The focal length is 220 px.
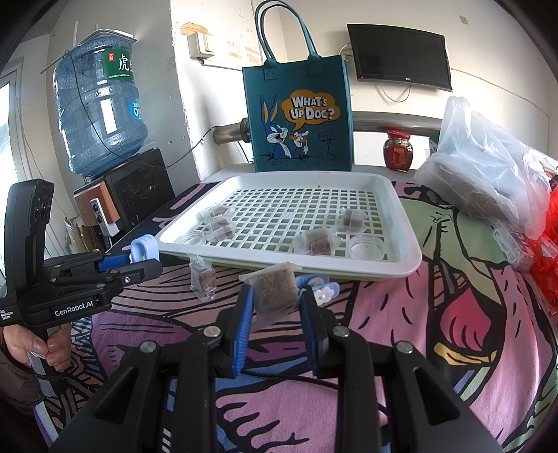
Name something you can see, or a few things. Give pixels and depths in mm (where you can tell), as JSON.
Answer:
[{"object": "blue cartoon tote bag", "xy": [300, 114], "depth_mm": 456}, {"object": "dispenser", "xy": [99, 114]}, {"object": "red jar", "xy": [398, 150], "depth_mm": 438}]

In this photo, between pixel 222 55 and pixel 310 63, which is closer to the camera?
pixel 310 63

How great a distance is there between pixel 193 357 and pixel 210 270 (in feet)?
0.47

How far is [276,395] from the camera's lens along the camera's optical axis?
12.0 cm

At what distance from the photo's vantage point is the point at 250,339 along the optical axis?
16.4 cm

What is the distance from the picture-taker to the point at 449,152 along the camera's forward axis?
0.30 m

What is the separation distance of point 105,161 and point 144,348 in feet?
1.69

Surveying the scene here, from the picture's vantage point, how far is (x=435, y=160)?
1.061ft

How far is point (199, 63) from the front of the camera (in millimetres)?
474

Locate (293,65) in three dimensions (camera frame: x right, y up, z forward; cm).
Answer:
(3.9, 40.6, 39.2)

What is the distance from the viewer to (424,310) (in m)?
0.15

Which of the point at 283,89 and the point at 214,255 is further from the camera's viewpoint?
the point at 283,89

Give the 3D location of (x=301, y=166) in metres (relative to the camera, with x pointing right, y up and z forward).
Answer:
(0.062, 0.173, 0.515)

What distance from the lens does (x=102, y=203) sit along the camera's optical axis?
380 millimetres

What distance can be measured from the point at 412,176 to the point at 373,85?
3.943 ft

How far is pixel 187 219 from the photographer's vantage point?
310 mm

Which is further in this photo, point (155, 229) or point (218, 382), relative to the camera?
point (155, 229)
